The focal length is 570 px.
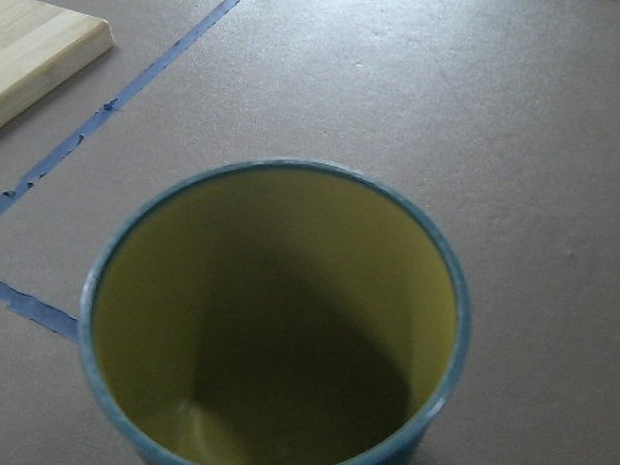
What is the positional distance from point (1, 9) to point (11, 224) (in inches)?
7.51

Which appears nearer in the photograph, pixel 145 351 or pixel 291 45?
pixel 145 351

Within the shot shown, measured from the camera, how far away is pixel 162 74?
346 millimetres

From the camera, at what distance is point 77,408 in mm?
202

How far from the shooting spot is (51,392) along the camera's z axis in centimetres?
20.6

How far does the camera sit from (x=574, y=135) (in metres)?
0.312

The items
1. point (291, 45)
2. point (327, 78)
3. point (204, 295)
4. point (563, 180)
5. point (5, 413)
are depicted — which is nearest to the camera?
point (204, 295)

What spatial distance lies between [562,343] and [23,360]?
0.210 meters

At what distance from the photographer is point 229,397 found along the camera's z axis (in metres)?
0.200

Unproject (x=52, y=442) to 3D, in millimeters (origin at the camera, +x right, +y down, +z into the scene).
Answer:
(-91, 74, 193)

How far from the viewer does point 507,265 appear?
0.252m

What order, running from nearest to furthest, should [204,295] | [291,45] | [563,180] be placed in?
[204,295] → [563,180] → [291,45]

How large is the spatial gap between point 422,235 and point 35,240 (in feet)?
0.632

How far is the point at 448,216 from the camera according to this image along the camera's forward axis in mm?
271

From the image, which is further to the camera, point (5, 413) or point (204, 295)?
point (5, 413)

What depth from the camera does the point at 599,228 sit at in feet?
0.877

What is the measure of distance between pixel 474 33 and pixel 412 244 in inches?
11.16

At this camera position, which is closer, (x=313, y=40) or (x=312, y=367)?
(x=312, y=367)

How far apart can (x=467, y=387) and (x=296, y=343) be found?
6.7 cm

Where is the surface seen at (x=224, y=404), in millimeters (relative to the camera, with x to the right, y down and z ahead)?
(-30, 61, 198)

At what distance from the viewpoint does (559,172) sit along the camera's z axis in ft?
0.959

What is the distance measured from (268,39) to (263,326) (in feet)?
0.793

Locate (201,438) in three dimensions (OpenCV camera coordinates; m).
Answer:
(-0.037, 0.071, 0.190)
